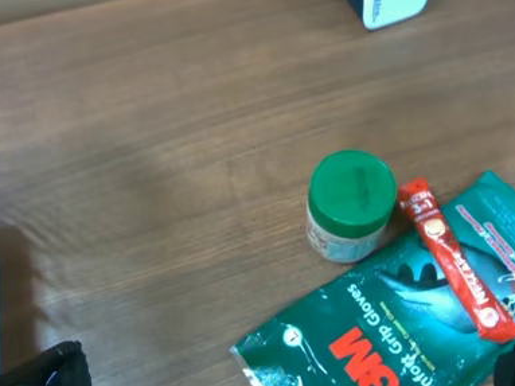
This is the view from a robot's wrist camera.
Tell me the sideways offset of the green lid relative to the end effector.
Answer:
Right by 1.6 inches.
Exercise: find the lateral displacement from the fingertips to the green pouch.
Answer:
Right by 2.1 inches.
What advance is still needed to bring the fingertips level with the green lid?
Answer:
About 9.1 inches.
